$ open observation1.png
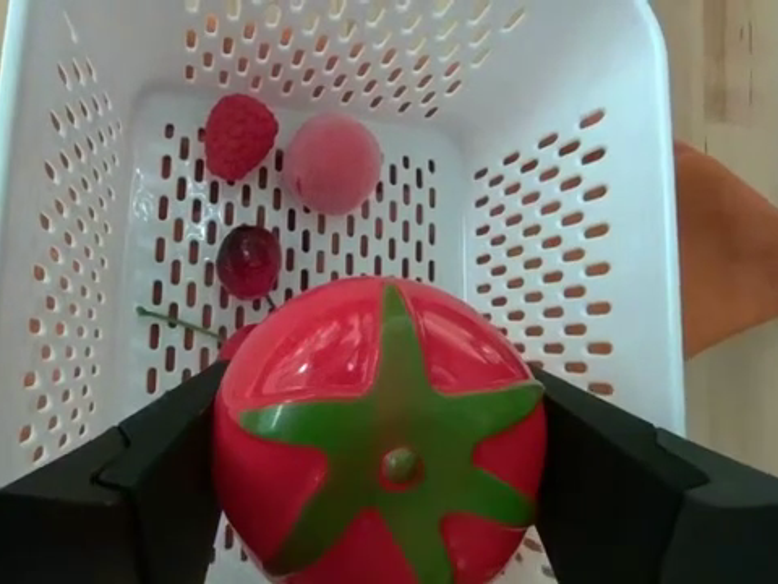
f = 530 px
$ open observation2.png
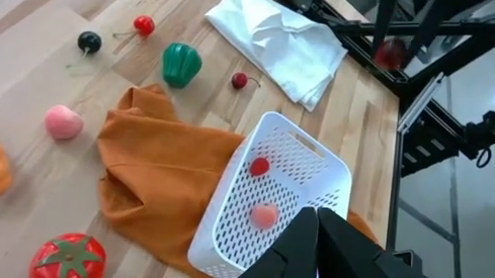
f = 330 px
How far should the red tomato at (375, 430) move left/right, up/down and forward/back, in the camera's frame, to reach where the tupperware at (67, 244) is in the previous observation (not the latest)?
Left 69 millimetres; up 31 millimetres; forward 50 millimetres.
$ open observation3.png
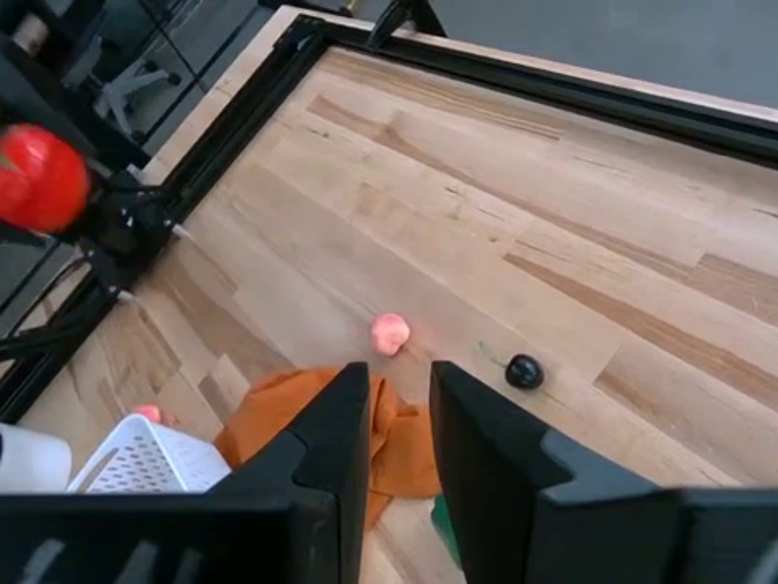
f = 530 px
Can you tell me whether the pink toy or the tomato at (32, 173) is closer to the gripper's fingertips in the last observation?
The tomato.
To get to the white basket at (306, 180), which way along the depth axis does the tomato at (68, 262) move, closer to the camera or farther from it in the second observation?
Farther.
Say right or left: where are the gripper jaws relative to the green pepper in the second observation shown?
Right.
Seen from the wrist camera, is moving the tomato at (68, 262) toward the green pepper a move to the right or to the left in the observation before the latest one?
Right.
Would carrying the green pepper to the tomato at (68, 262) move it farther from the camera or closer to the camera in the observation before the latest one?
Closer.
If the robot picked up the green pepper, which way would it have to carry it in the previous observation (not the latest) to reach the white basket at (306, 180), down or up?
Down.
